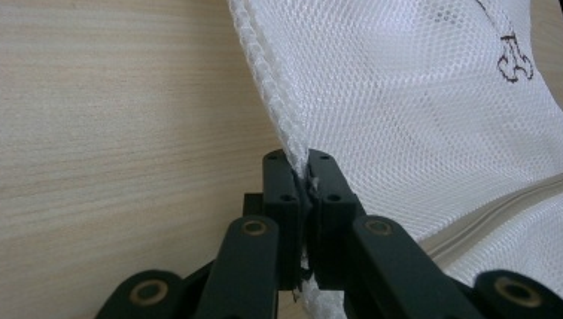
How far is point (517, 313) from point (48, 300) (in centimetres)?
11.4

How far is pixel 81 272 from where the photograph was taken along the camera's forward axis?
0.10 meters

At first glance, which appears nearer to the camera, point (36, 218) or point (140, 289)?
point (140, 289)

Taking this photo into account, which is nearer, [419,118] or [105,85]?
[105,85]

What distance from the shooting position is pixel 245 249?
0.208 ft

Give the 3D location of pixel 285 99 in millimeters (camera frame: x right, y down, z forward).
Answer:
(1, -19, 100)

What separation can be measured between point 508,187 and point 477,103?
0.210 feet

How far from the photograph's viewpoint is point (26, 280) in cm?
9.0

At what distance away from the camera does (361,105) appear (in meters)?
0.17

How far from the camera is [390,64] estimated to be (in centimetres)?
18.3

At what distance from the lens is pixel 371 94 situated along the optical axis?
0.17 metres

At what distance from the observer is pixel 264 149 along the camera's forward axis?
146 millimetres

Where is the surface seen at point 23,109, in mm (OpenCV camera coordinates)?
(-80, -15, 96)

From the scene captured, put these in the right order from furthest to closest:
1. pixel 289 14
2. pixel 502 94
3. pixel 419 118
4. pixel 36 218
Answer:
pixel 502 94
pixel 419 118
pixel 289 14
pixel 36 218

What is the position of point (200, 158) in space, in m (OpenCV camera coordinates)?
(-0.032, 0.000, 0.127)

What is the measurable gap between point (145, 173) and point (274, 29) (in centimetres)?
8.2

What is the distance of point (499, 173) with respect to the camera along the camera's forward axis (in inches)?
8.96

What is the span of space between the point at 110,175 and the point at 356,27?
141mm

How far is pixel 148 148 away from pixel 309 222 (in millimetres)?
67

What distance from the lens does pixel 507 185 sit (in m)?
0.23

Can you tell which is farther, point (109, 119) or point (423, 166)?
point (423, 166)

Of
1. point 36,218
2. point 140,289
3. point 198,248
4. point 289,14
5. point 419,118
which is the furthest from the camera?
point 419,118

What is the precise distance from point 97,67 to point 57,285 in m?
0.07
